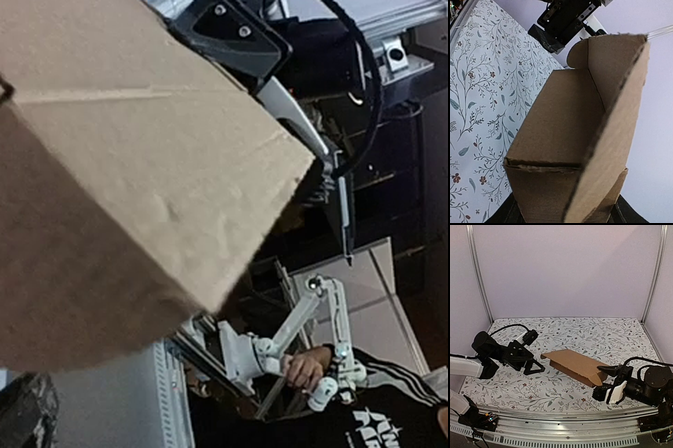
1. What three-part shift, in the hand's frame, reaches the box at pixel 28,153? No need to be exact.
Left: 3 cm, up: 6 cm, back: 1 cm.
